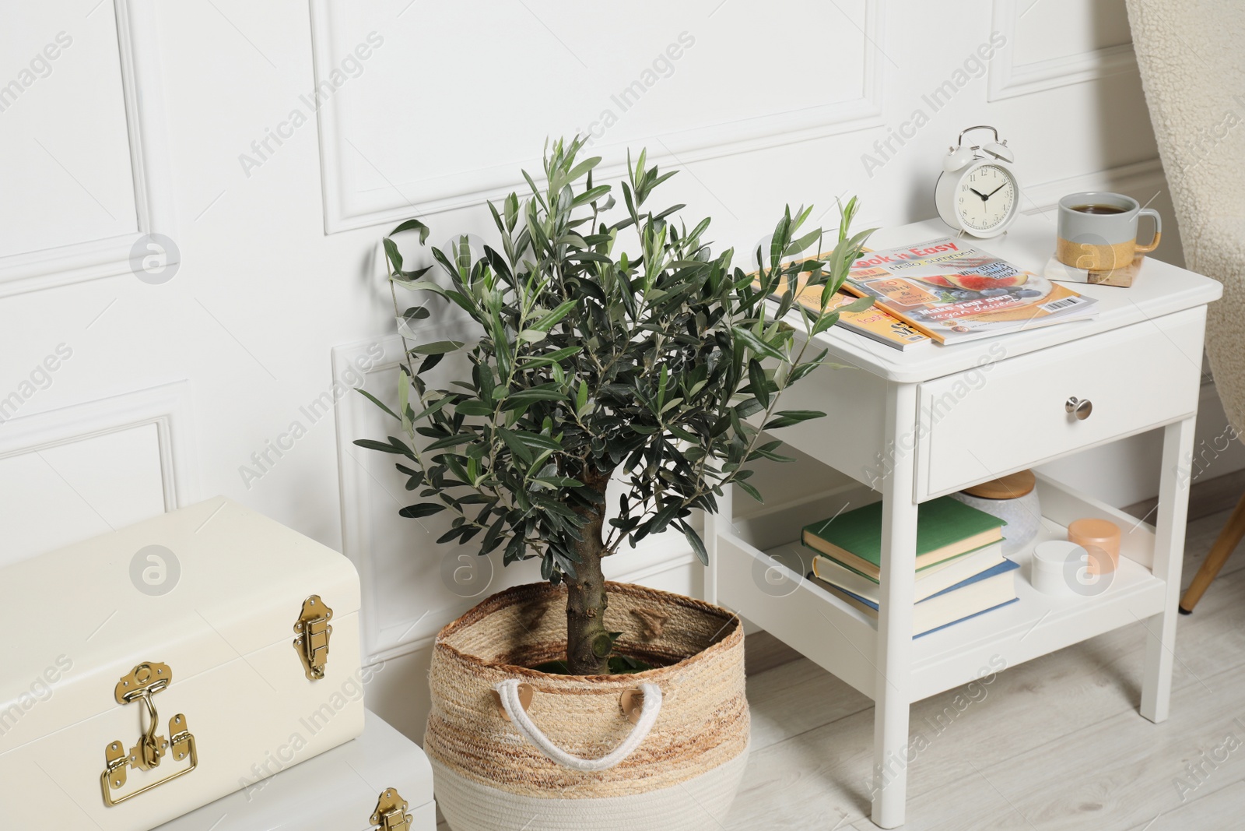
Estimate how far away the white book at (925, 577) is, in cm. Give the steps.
Endpoints: (814, 573), (1004, 558)
Actual span ≈ 22.5 cm
Span in pixels = √((1004 - 814)² + (573 - 558)²) = 191 px
Focal length ≈ 2930 px
Depth = focal length · actual span / span in pixels = 2930 · 22.5 / 191 = 345.2 cm
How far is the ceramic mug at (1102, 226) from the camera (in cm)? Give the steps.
Endpoints: (1057, 231), (1161, 231)
Actual span ≈ 12.2 cm
Span in pixels = 1161 - 1057 = 104 px
Depth = focal length · actual span / span in pixels = 2930 · 12.2 / 104 = 343.7 cm
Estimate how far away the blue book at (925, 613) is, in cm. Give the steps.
Endpoints: (819, 584), (1017, 566)
Actual span ≈ 23.5 cm
Span in pixels = √((1017 - 819)² + (584 - 566)²) = 199 px
Depth = focal length · actual span / span in pixels = 2930 · 23.5 / 199 = 346.0 cm
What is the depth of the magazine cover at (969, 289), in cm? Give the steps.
Endpoints: (844, 283), (1096, 313)
Actual span ≈ 29.2 cm
Span in pixels = √((1096 - 844)² + (313 - 283)²) = 254 px
Depth = focal length · actual span / span in pixels = 2930 · 29.2 / 254 = 336.8 cm
